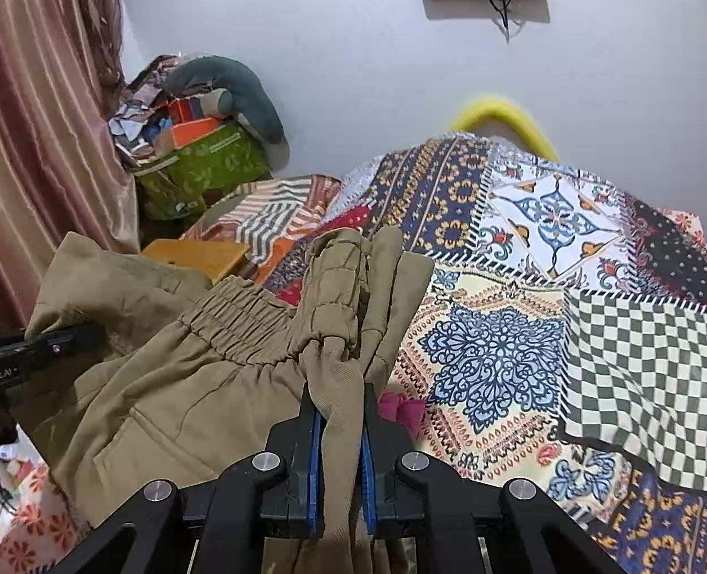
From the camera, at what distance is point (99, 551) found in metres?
0.04

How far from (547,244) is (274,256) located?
529 millimetres

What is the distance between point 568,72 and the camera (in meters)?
0.82

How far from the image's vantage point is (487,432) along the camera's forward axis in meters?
0.21

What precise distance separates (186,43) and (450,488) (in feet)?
6.27

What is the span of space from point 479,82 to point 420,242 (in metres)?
0.95

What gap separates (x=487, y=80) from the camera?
3.193ft

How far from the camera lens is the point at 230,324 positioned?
6.90 inches

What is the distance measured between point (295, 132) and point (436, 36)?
29.15 inches

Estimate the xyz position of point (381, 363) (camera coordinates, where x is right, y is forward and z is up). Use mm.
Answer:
(9, 113, -25)

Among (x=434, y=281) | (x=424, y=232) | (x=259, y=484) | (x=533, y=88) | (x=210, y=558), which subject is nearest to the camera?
(x=210, y=558)

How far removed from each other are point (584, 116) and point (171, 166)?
1.53m

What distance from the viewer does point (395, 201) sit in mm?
463

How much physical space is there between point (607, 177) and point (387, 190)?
1.04 m

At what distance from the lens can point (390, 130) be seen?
1.25 meters

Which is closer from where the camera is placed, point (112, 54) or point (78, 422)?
point (78, 422)

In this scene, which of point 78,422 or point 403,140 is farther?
point 403,140

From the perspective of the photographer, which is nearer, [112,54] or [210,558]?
[210,558]

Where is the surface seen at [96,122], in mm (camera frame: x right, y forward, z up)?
(-1171, 1155, 798)

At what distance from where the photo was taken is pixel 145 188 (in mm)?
1320

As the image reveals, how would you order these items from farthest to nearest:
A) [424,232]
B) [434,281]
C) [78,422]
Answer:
[424,232] > [434,281] > [78,422]

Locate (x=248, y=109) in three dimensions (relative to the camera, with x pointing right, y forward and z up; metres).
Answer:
(-0.425, 1.273, 0.749)

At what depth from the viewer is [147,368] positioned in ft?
0.54
